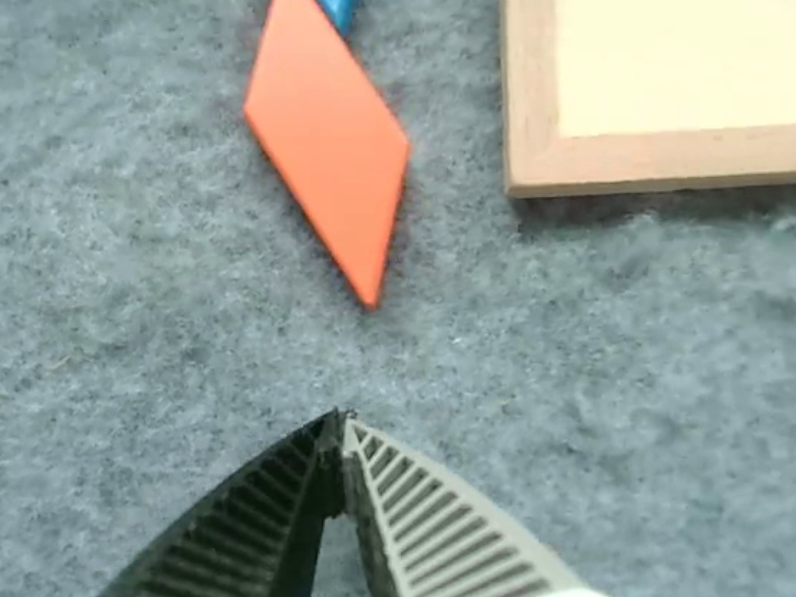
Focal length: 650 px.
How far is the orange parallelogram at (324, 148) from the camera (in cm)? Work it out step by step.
Actual size ≈ 2.5 cm
Opposite edges: (283, 175), (387, 109)
Size in pixels = √((387 − 283)² + (175 − 109)²) = 123 px
Distance = focal length × actual size / size in pixels = 650 × 2.5 / 123 = 13.2 cm
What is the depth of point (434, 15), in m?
0.14
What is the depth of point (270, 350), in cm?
13.6
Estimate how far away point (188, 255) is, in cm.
13.9
